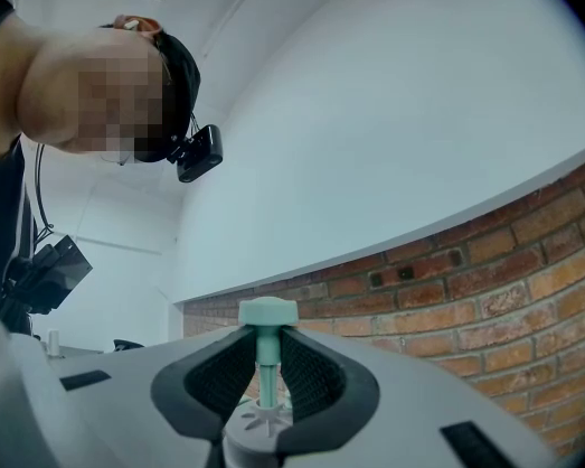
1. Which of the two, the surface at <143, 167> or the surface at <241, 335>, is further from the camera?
The surface at <143, 167>, I'd say.
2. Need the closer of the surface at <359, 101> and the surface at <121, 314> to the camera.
Looks like the surface at <359, 101>.
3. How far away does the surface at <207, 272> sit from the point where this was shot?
Approximately 906 millimeters.
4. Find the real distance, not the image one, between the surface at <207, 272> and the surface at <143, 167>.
~2154 millimeters
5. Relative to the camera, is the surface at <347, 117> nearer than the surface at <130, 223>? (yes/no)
yes
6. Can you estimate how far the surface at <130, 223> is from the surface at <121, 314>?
Looks like 1298 millimeters.
